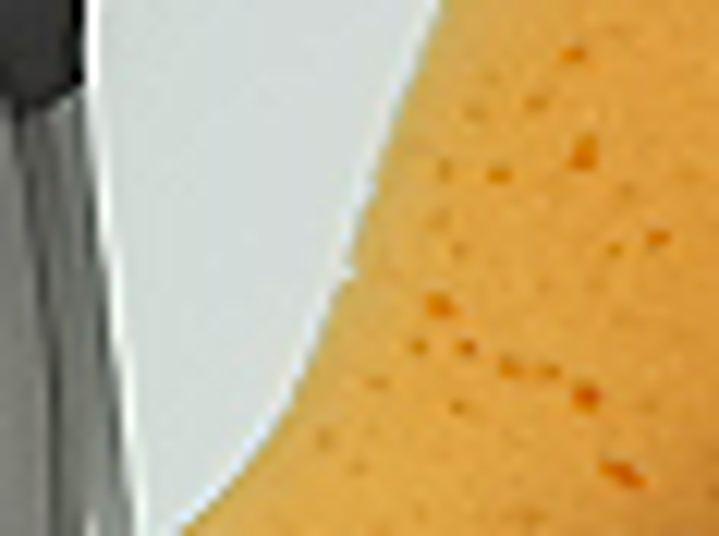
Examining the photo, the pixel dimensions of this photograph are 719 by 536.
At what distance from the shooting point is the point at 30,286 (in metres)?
0.42

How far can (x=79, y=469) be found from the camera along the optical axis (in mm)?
421

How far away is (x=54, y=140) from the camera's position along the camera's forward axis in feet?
1.40

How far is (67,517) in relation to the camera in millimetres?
427

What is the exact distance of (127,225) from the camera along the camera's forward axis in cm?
35.5

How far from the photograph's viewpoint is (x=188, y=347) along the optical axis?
33.7 centimetres

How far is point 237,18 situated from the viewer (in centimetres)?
30.1

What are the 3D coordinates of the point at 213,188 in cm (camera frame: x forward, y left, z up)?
(31.9, 4.0, 2.2)

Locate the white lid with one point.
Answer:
[310,91]

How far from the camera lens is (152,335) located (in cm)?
34.9

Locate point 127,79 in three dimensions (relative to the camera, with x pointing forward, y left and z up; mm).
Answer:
(346, 68, 57)
